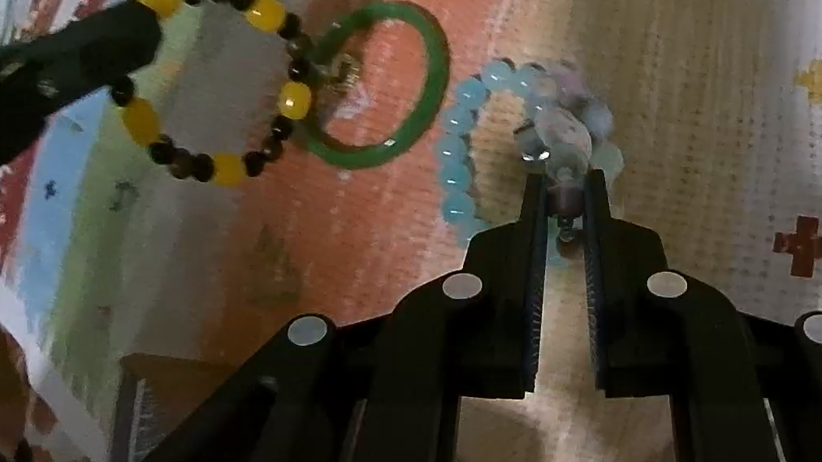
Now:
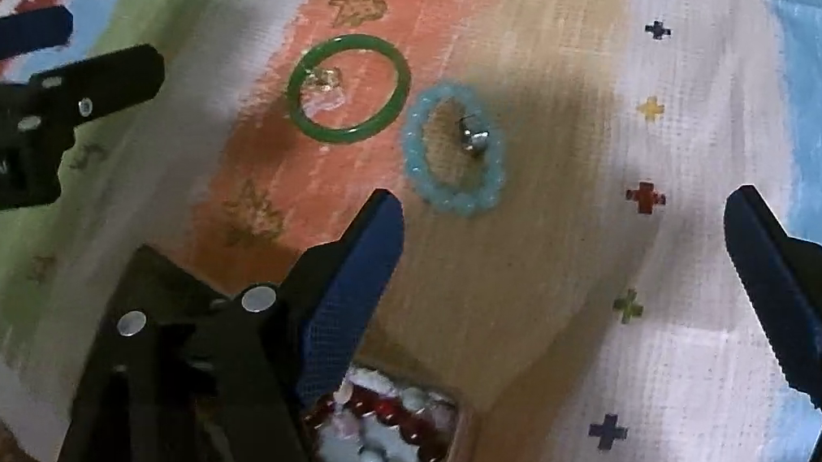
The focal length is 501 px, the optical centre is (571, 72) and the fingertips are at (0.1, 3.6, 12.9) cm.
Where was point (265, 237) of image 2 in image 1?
[285, 301]
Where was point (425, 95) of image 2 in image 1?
[470, 85]
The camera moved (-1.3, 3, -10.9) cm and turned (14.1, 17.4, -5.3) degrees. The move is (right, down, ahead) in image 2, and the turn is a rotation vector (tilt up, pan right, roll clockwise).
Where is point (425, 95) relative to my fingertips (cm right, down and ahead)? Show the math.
Match in image 1: (470, 85)
Lens distortion: small
With the camera's turn undone = (470, 85) rotated by (-14.1, -17.4, 5.3) degrees = (280, 203)
Parallax in x = 280 − 425 = -145 px
Pixels from centre = 280 − 571 = -291 px
Depth = (focal length × move right − pixels from centre × move ahead) ÷ parallax = (501 × (-1.3) − (-291) × (-10.9)) ÷ (-145) = (-651.3 − 3171.9) ÷ (-145) = -3823.2 ÷ (-145) = 26.4 cm
Right of the camera ≈ -7.9 cm
Down from the camera ≈ 1.2 cm
Offset = (right, down, depth) − fingertips = (-7.9, 1.2, 26.4) − (0.1, 3.6, 12.9) = (-8.0, -2.4, 13.5) cm
Would closing now pinch that exact spot? no
